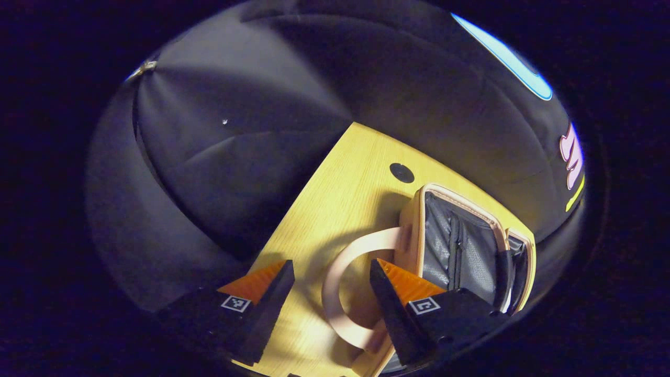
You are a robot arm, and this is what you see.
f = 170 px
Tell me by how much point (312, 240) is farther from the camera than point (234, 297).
~122 millimeters
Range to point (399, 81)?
~223 millimeters
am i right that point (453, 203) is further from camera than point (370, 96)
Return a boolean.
false
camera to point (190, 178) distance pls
~243 millimeters
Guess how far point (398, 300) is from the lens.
~76 millimeters
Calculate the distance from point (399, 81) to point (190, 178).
~448 millimeters
